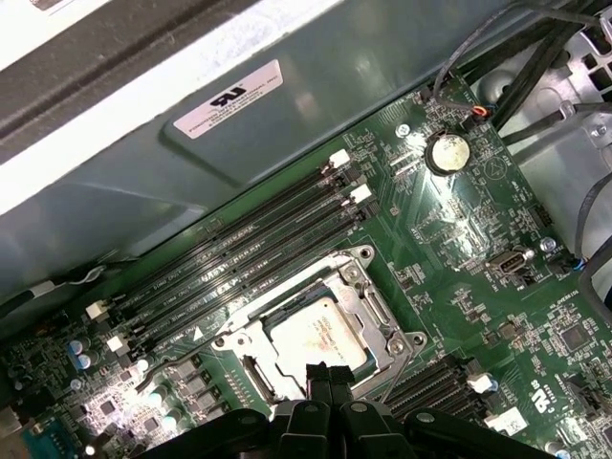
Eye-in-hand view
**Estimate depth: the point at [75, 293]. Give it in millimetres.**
206 millimetres.

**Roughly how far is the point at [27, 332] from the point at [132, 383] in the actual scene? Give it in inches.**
2.6 inches.

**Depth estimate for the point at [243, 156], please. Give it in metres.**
0.151 metres.

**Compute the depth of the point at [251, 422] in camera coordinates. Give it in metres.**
0.106 metres.

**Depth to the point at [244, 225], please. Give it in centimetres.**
20.6 centimetres.

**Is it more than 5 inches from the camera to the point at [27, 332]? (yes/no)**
Yes.

